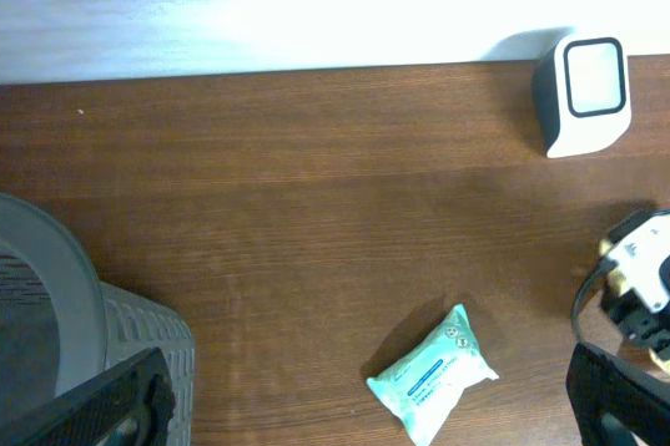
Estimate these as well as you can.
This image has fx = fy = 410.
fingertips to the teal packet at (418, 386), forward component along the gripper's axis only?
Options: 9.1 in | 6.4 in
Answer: 9.1 in
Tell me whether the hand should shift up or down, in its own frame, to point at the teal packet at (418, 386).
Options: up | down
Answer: down
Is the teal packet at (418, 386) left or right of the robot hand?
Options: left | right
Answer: right
